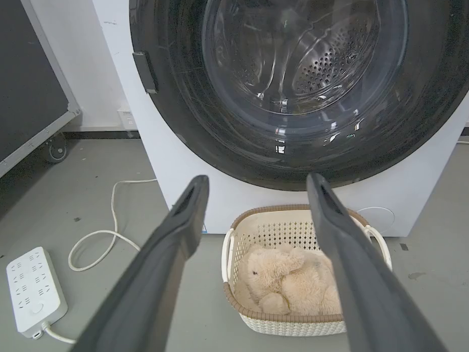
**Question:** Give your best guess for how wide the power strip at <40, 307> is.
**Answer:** 0.112 m

